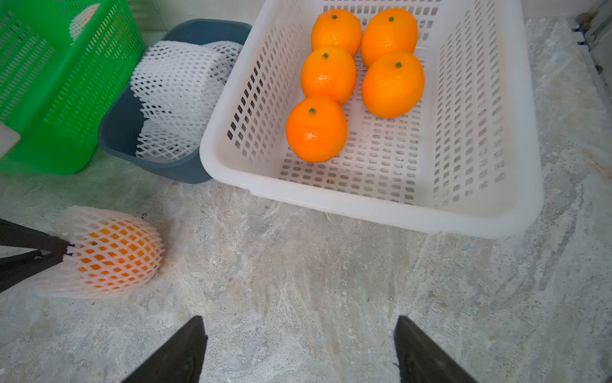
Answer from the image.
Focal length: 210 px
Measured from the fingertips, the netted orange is 22.4 cm away.
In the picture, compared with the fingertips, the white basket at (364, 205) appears higher.
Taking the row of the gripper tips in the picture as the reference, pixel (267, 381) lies below it.
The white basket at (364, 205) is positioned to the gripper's right.
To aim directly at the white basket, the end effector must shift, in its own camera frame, up.
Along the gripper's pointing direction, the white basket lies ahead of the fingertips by 8.2 cm.
